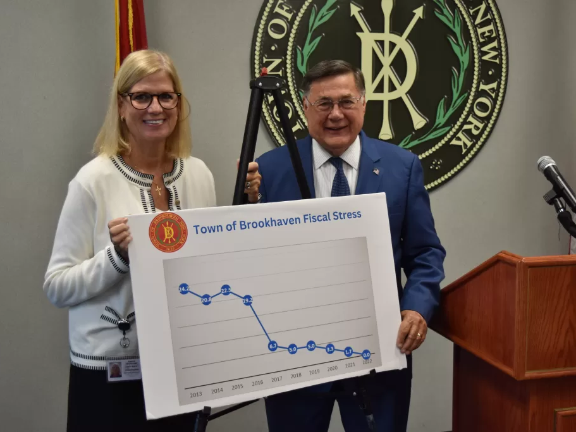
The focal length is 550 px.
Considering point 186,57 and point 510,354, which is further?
point 186,57

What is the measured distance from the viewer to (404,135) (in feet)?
8.65

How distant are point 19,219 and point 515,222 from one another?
7.83ft

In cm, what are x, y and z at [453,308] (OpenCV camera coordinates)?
(49, 27, 162)

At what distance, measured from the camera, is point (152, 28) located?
7.70 ft

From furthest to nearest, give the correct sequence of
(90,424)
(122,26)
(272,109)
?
(272,109) > (122,26) > (90,424)

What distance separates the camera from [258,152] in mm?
2527

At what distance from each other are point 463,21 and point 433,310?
65.3 inches

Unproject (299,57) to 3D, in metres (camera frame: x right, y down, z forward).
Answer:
(0.05, -0.71, 2.47)

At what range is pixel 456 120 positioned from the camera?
269 centimetres

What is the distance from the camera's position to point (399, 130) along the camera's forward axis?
2.63 meters

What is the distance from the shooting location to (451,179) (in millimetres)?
2757

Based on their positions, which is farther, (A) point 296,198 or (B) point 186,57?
(B) point 186,57

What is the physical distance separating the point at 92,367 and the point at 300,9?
5.75 feet

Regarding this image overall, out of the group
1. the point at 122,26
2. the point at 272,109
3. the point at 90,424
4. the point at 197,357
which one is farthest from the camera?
the point at 272,109

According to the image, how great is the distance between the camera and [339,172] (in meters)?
1.71

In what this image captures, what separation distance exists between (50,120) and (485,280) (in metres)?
1.79

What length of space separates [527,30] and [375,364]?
6.87 ft

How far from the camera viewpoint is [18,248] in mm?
2288

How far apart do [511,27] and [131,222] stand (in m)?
2.28

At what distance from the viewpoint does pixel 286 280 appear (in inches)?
54.6

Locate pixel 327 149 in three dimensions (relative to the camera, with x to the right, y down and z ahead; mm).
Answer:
(127, -211, 1742)

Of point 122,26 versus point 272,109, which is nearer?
point 122,26
